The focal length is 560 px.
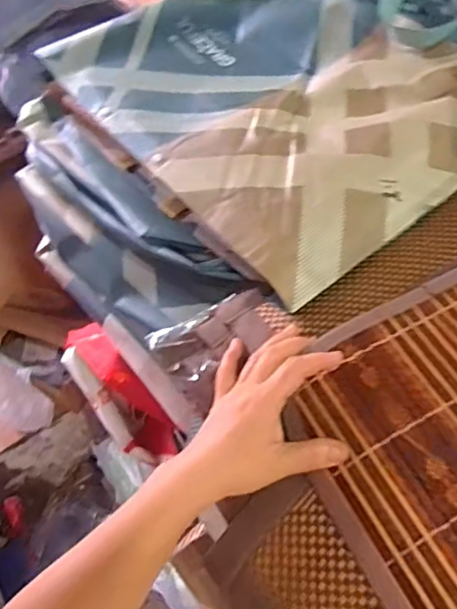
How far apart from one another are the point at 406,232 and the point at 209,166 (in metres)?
0.217

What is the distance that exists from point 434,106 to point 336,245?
22.1 centimetres

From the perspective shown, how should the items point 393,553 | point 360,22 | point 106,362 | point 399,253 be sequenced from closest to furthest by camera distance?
1. point 393,553
2. point 399,253
3. point 360,22
4. point 106,362

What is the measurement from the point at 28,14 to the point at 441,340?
1044mm

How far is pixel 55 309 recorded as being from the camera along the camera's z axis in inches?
57.23

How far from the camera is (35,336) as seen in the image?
1.436m

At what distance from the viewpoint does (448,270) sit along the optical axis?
0.506 m

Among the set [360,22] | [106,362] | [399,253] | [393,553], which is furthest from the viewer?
[106,362]

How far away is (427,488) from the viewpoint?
0.407m

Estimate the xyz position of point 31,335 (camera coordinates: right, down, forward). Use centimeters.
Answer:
(-49.3, 7.6, 143.0)

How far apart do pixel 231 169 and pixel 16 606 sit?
42.7cm

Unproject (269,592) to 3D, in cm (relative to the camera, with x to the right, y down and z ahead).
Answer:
(3.0, 20.9, 42.4)

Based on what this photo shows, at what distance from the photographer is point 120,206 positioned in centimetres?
66.5

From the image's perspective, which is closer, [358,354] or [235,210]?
[358,354]

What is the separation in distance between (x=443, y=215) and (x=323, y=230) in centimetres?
13.6

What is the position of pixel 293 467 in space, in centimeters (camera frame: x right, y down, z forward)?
(4.8, 12.0, 42.7)

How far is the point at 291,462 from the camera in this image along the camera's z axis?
1.399 feet

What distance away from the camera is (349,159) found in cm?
56.6

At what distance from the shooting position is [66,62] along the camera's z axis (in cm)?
76.2

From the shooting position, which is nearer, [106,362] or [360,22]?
[360,22]

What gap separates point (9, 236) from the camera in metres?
1.659

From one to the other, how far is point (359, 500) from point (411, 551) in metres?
0.046

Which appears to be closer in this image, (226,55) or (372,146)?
(372,146)
